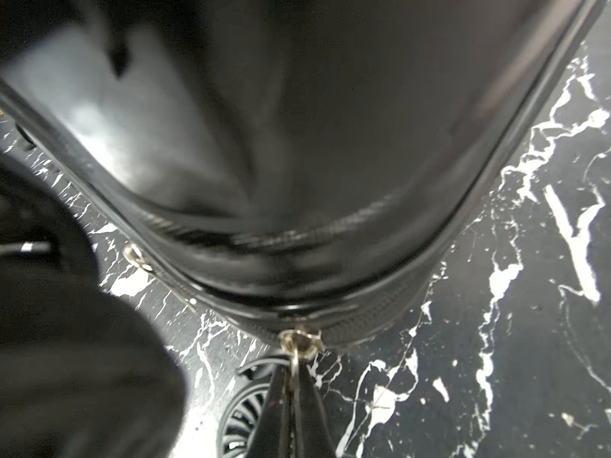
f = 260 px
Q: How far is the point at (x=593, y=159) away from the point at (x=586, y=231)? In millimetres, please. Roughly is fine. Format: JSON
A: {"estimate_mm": 62}
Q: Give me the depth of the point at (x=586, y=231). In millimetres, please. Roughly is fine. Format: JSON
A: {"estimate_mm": 182}
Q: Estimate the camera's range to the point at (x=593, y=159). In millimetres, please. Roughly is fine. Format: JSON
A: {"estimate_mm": 205}
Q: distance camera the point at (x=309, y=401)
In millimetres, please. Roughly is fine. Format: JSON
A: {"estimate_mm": 74}
